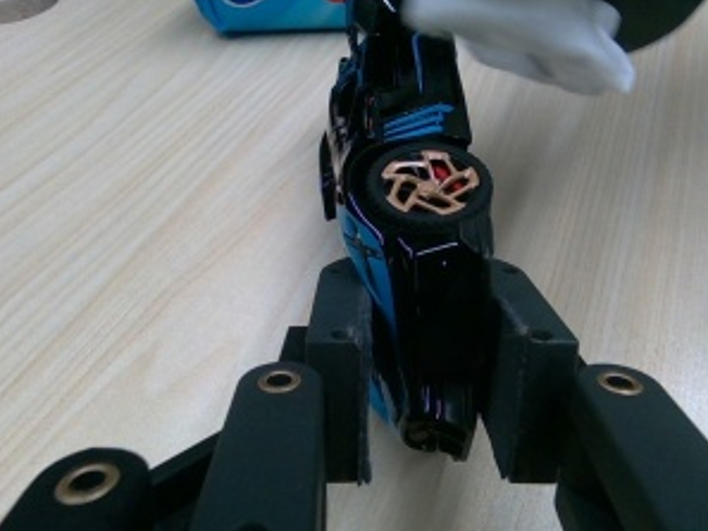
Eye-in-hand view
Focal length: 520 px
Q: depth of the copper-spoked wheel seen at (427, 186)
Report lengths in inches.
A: 3.6
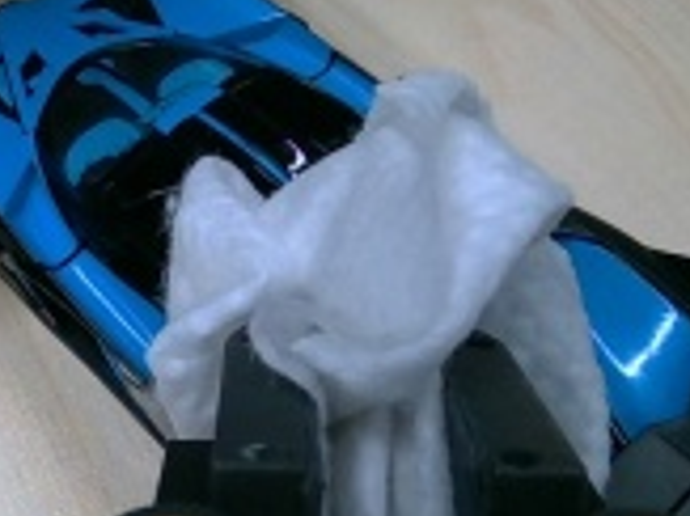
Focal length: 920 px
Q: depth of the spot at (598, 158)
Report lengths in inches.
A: 7.0
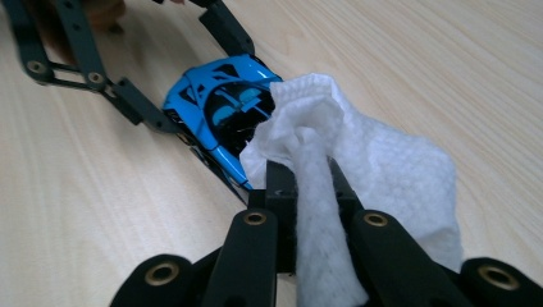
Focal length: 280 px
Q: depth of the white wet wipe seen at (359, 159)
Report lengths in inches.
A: 4.3
